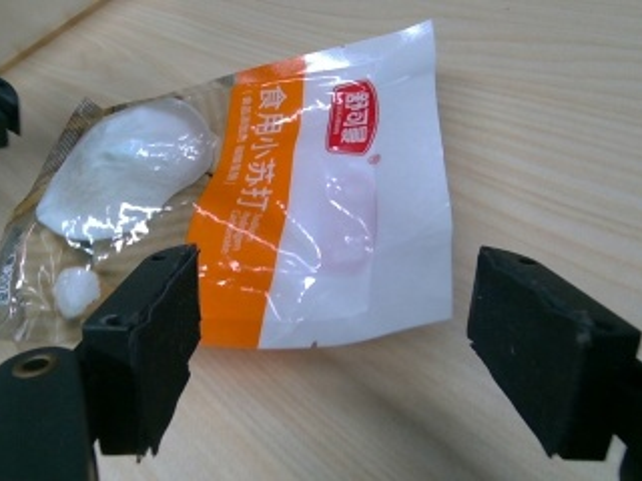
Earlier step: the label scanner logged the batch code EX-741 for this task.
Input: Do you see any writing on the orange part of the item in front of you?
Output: Yes, there is white writing on the orange part.
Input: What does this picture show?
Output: A plastic packet with orange and white printing and white powder inside lies on a light wood-grain surface, with black gripper fingers at the edges of the view.
Input: Is the point at (x=171, y=425) nearer to the camera than the bag seen at (x=269, y=201), or the other way round?
Output: The point at (x=171, y=425).
Input: The point at (x=235, y=265) — depth?
Output: ~15.4 centimeters.
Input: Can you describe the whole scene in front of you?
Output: A packet with Chinese writing, an orange band and a red logo lies on a pale wood-grain surface. Its clear part shows clumps of white powder inside. My black gripper fingers reach in from the lower left and right.
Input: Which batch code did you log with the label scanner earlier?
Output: EX-741
